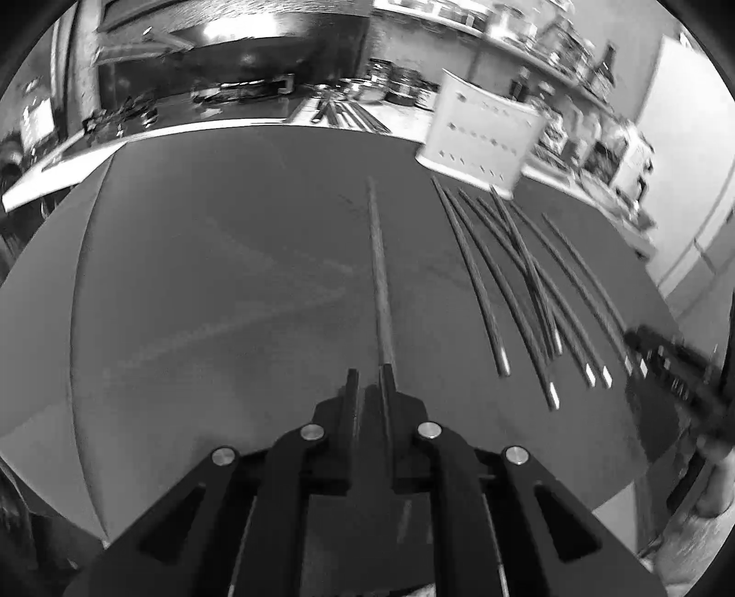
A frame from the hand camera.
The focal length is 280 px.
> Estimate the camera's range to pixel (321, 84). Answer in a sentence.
Pixel (321, 84) appears at a camera distance of 24.2 inches.
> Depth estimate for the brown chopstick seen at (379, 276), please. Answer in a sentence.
The brown chopstick seen at (379, 276) is at a depth of 7.6 inches.
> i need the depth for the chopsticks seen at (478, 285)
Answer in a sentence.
From where the picture was taken, the chopsticks seen at (478, 285) is about 8.1 inches away.
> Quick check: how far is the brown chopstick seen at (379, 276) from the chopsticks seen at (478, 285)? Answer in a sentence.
In the real scene, the brown chopstick seen at (379, 276) and the chopsticks seen at (478, 285) are separated by 3.1 inches, point to point.
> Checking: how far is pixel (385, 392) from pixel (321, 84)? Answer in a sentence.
Measured in 3D, the distance from pixel (385, 392) to pixel (321, 84) is 33.9 inches.
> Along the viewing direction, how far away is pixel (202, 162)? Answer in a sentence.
Pixel (202, 162) appears at a camera distance of 10.3 inches.
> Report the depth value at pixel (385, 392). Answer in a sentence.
From the lens, pixel (385, 392) is about 4.0 inches away.
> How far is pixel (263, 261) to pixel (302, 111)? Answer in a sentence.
The distance separating pixel (263, 261) and pixel (302, 111) is roughly 16.9 inches.
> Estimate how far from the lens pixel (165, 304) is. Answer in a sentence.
Pixel (165, 304) appears at a camera distance of 5.8 inches.
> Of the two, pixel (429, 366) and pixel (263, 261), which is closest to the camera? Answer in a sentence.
Between pixel (429, 366) and pixel (263, 261), the one more in the foreground is pixel (429, 366).
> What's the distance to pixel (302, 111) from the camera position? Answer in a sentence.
Measured from the camera, pixel (302, 111) is 17.1 inches away.
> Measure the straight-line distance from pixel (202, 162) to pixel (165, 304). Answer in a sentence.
A straight line from pixel (202, 162) to pixel (165, 304) would be 8.5 inches long.
